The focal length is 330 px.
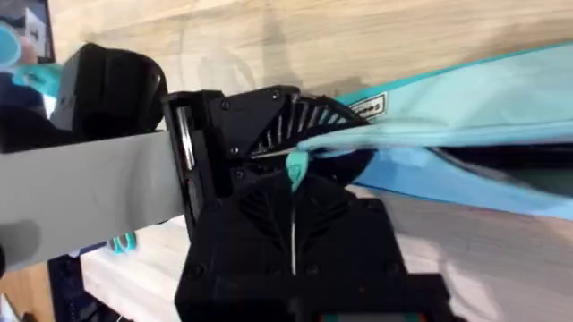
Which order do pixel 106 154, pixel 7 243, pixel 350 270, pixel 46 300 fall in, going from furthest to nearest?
pixel 46 300
pixel 106 154
pixel 7 243
pixel 350 270

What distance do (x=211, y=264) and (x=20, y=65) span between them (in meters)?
0.50

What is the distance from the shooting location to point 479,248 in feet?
0.81

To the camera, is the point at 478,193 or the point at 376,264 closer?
the point at 376,264

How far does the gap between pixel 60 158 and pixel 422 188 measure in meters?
0.22

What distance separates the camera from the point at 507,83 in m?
0.18

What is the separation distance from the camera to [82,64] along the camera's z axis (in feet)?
0.79

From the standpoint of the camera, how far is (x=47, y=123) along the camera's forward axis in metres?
0.20

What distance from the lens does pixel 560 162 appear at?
184mm

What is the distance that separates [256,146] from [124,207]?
8.4 cm

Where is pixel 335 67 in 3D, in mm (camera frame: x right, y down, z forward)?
(40, -79, 290)

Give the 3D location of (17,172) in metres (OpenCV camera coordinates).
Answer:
(-0.127, 0.007, 0.152)

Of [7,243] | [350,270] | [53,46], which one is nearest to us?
[350,270]

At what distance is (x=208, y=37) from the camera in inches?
14.72

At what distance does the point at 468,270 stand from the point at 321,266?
0.643 feet

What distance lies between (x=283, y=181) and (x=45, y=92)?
1.505ft

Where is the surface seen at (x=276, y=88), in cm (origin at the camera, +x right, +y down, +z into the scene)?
(-0.9, -4.1, 19.8)

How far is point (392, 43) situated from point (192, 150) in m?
0.17

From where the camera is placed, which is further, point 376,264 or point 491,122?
point 491,122

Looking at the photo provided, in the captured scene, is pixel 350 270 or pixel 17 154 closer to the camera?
pixel 350 270

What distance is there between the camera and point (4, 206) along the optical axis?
5.78 inches

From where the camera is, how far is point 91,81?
0.24 meters

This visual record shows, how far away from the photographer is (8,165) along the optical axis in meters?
0.15
